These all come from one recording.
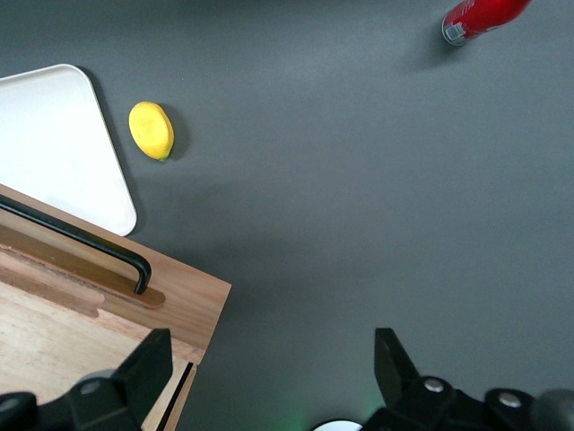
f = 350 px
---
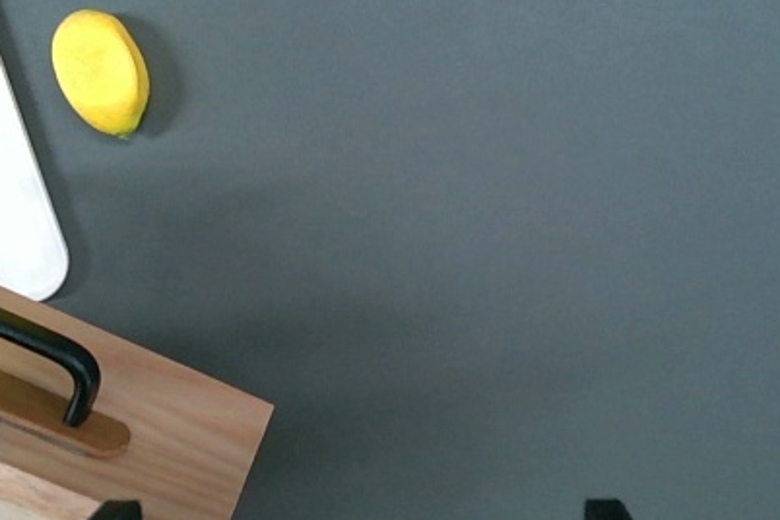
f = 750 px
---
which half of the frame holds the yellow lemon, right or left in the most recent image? Left
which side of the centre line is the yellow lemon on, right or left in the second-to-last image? Left
